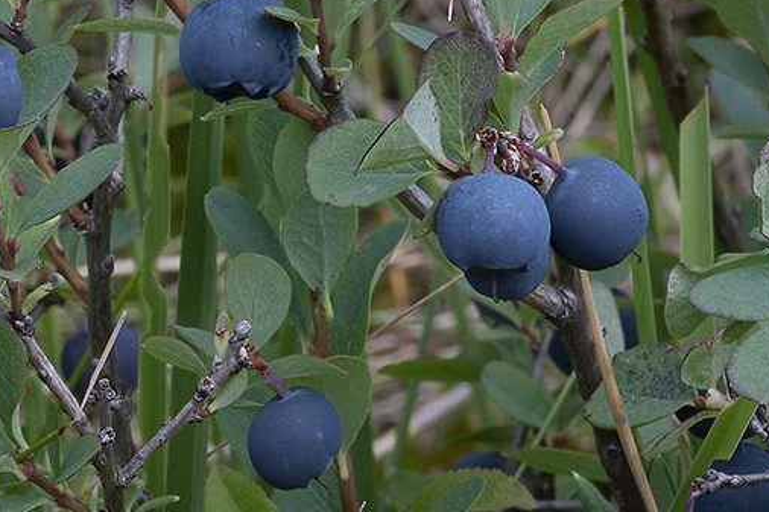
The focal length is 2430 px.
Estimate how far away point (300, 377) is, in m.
0.20
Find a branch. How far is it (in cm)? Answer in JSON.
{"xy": [196, 401], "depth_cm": 18.7}
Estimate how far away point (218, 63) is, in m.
0.18
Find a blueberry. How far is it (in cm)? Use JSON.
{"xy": [496, 234], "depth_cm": 16.8}
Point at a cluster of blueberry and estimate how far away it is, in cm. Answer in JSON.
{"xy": [540, 225], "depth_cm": 17.0}
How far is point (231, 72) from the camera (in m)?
0.18
